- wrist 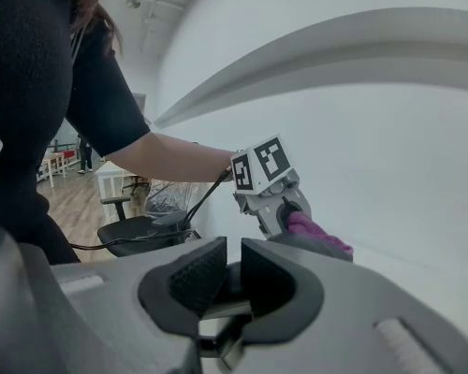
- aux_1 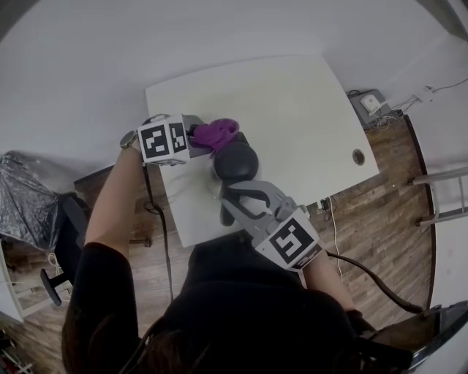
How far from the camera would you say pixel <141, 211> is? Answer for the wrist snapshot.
From where the picture was taken, pixel <141, 211> is about 1945 mm away.
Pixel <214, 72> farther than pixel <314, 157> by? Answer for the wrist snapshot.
The difference in camera distance, pixel <214, 72> minus pixel <314, 157>, is 135 mm.
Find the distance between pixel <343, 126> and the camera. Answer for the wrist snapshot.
The distance from the camera to pixel <343, 126> is 358 mm.
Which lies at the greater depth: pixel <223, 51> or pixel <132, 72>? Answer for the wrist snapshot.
Comparing how far pixel <223, 51> and pixel <132, 72> are from the camera, the farther is pixel <132, 72>.
